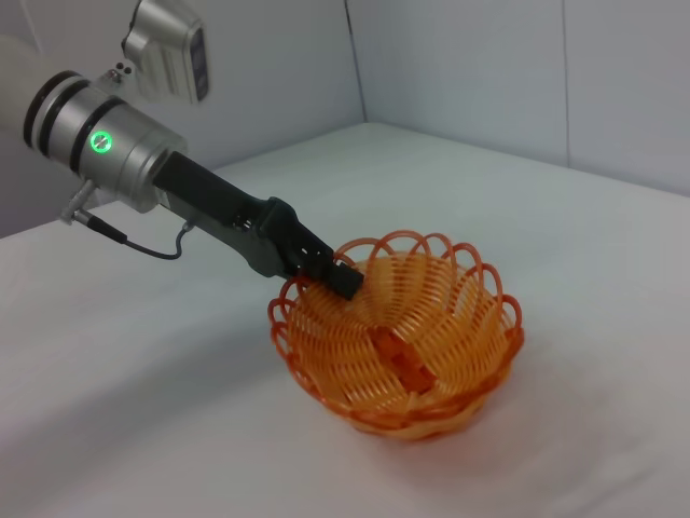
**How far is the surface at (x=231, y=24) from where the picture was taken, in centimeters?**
85.2 centimeters

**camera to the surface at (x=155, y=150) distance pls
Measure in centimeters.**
35.9 centimeters

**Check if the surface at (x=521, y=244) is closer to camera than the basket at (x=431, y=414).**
no

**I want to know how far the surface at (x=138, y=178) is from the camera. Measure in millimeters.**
357 millimeters

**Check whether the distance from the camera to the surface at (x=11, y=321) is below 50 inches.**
yes

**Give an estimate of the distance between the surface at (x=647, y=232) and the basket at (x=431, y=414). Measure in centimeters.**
28.5 centimeters

